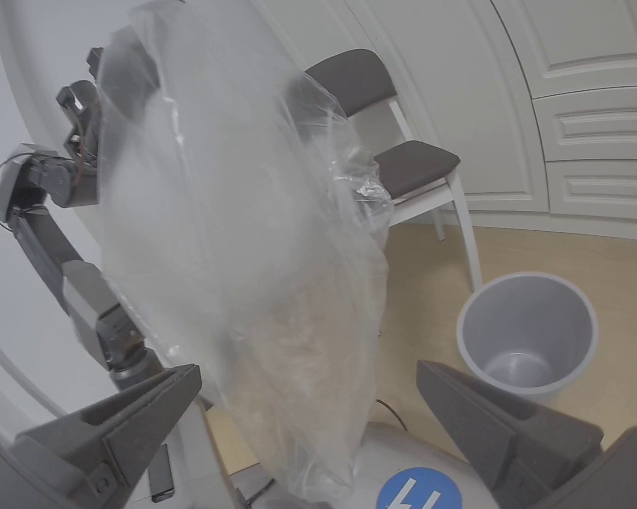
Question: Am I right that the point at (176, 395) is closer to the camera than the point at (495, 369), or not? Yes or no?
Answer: yes

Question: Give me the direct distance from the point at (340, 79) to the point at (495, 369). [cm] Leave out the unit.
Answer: 91.2

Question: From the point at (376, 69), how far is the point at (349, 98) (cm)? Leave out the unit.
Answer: 13.0

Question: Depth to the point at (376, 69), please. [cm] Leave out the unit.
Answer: 61.5

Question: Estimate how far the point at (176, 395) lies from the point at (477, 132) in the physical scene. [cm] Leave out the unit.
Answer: 88.2

